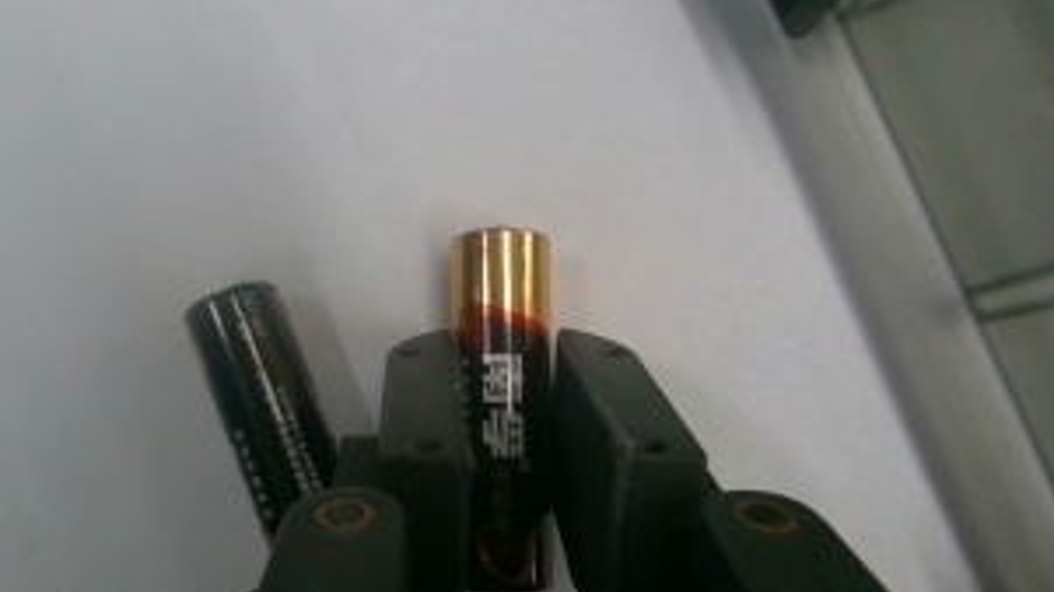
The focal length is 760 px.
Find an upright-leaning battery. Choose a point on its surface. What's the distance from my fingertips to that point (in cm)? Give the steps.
Where the fingertips would meet: at (493, 408), depth ≈ 11.2 cm
Upright-leaning battery: at (239, 331), depth ≈ 10.5 cm
Ahead = object depth − fingertip depth = 10.5 − 11.2 = -0.7 cm
Right of the fingertips ≈ -3.5 cm
Down from the fingertips ≈ -1.1 cm
Total distance = √(ahead² + right² + down²) = √((-0.7)² + (-3.5)² + (-1.1)²) = 3.7 cm
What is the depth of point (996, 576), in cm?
10.9
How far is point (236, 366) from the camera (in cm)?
10.4
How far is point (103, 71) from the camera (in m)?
0.12
